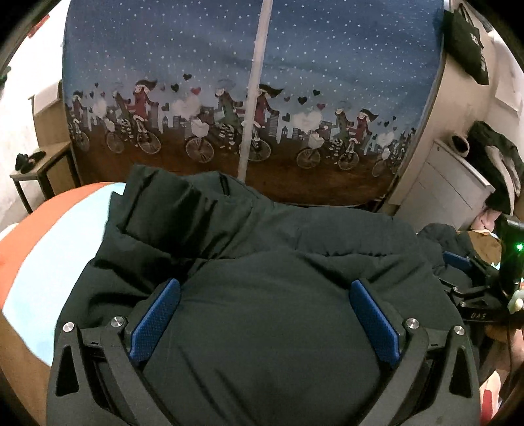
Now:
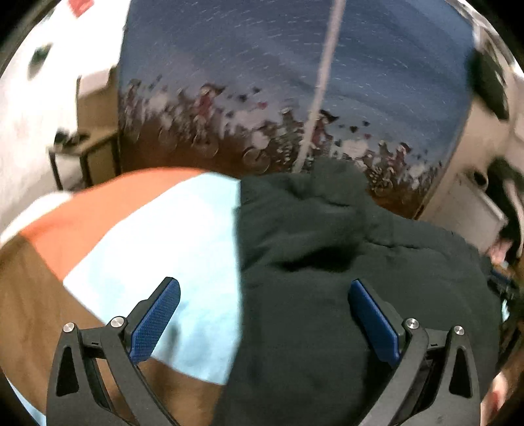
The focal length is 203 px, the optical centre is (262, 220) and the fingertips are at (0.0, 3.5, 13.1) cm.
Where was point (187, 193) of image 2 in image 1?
[82, 214]
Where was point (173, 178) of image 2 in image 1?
[74, 198]
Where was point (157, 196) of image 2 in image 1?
[54, 226]
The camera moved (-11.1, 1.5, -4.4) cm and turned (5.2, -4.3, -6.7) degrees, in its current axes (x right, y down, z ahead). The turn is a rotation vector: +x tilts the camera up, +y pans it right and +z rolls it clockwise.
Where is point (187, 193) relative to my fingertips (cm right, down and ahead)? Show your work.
Match in image 1: (82, 214)
Lens distortion: too large to triangulate
Depth ≈ 22.0 cm
Right of the camera ≈ -8.7 cm
Down from the camera ≈ -3.2 cm
From the fingertips = (right, down, depth) - fingertips = (-8.7, -3.2, 22.0) - (0.0, 3.5, 13.1) = (-8.7, -6.7, 8.9) cm
If I closed now, would that point be between the fingertips? no
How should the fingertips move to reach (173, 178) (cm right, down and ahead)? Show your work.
Match in image 1: (74, 198)
Lens distortion: too large to triangulate
Depth ≈ 23.8 cm
Right of the camera ≈ -11.5 cm
Down from the camera ≈ -5.4 cm
From the fingertips = (right, down, depth) - fingertips = (-11.5, -5.4, 23.8) - (0.0, 3.5, 13.1) = (-11.5, -8.9, 10.7) cm
If I closed now, would that point be between the fingertips? no
